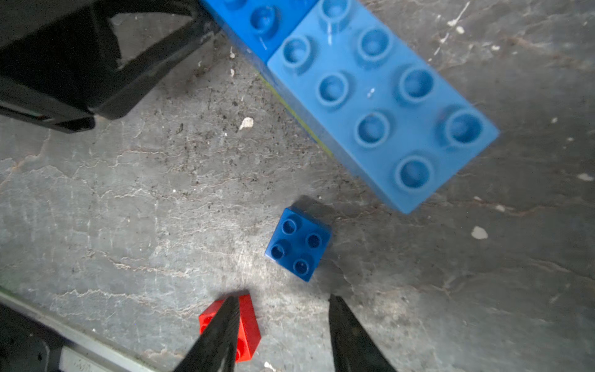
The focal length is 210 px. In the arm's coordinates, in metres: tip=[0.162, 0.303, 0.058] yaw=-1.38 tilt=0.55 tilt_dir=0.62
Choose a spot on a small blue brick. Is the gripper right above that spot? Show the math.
Small blue brick: at (300, 239)
Spot straight below the gripper: (299, 281)
Error right in the picture ≈ -0.001 m
Error up in the picture ≈ 0.022 m
Picture right, in the arm's axes = (cos(yaw), sin(yaw)) = (cos(-1.38), sin(-1.38)) = (0.190, -0.982)
Picture up, in the arm's axes = (-sin(yaw), cos(yaw)) = (0.982, 0.190)
Move = error right · picture right + error up · picture up = -0.001 · (0.190, -0.982) + 0.022 · (0.982, 0.190) = (0.021, 0.005) m
Goal = tip + move = (0.162, 0.303) + (0.021, 0.005) = (0.183, 0.308) m
Length of the move = √(0.021² + 0.005²) = 0.022 m
Lined up (within 0.02 m)? 0.022 ≥ 0.02, so no
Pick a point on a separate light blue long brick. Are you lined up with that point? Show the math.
Separate light blue long brick: at (395, 123)
Spot straight below the gripper: (299, 281)
Error right in the picture ≈ 0.038 m
Error up in the picture ≈ 0.067 m
Picture right, in the arm's axes = (cos(yaw), sin(yaw)) = (cos(-1.38), sin(-1.38)) = (0.190, -0.982)
Picture up, in the arm's axes = (-sin(yaw), cos(yaw)) = (0.982, 0.190)
Move = error right · picture right + error up · picture up = 0.038 · (0.190, -0.982) + 0.067 · (0.982, 0.190) = (0.073, -0.025) m
Goal = tip + move = (0.162, 0.303) + (0.073, -0.025) = (0.235, 0.278) m
Length of the move = √(0.073² + (-0.025)²) = 0.077 m
Lined up (within 0.02 m)? 0.077 ≥ 0.02, so no
